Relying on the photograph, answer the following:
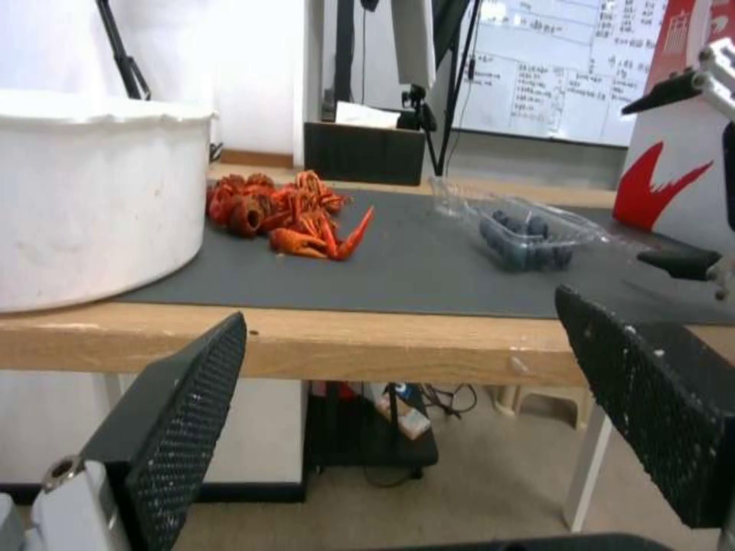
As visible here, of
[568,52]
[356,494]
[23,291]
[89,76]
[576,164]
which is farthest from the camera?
[576,164]

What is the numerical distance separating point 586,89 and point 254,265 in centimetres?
286.2

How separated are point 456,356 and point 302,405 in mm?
862

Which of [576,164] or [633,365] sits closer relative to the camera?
[633,365]

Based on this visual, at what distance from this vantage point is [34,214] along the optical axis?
7.79 inches

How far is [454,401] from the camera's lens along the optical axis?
1.557m

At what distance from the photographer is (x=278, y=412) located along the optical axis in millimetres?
1011

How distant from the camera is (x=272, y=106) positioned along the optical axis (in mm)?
769

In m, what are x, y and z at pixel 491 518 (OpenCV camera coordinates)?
(0.375, 0.539, 1.114)

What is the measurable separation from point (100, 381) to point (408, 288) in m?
0.864

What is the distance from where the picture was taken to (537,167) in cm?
281.8

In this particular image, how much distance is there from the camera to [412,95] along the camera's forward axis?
1904 mm

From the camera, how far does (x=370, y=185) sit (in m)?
0.680

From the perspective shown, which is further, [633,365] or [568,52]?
[568,52]

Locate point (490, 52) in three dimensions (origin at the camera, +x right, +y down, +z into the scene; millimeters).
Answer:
(810, -1113, 2419)

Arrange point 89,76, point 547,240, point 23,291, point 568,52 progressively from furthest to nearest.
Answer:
point 568,52 → point 89,76 → point 547,240 → point 23,291

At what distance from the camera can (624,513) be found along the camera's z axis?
116.5cm

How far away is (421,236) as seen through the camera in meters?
0.421

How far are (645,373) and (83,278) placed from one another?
0.273m

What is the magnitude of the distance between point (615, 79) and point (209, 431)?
312.0cm

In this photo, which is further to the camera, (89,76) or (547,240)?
(89,76)

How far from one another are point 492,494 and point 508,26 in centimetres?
217.7

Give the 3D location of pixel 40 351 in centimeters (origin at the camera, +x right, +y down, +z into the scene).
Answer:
(-18.9, 3.1, 21.3)
